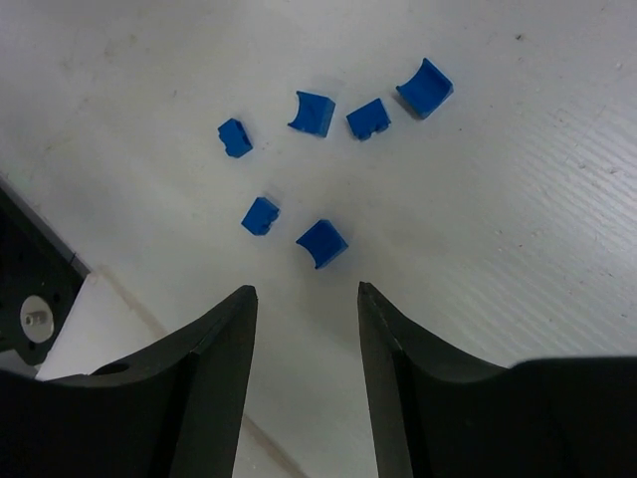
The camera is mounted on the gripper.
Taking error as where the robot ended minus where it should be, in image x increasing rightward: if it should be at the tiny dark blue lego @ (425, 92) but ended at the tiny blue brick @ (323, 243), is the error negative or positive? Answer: negative
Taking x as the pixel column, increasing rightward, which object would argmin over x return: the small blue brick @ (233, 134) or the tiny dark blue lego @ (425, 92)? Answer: the small blue brick
